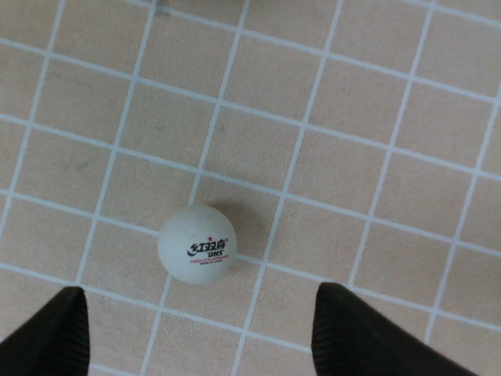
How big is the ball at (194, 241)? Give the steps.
True size ≈ 3.8 cm
Edge pixels: (168, 217), (226, 271)
Size in pixels = √((226 - 168)² + (271 - 217)²) = 79 px
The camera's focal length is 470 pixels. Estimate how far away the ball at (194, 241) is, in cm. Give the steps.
Distance from the camera = focal length · true size / size in pixels = 470 · 3.8 / 79 = 22.6 cm
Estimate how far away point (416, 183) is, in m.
0.255
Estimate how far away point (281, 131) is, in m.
0.255
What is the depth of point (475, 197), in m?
0.255
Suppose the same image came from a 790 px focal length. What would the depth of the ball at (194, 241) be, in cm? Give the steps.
Distance from the camera = focal length · true size / size in pixels = 790 · 3.8 / 79 = 38.0 cm
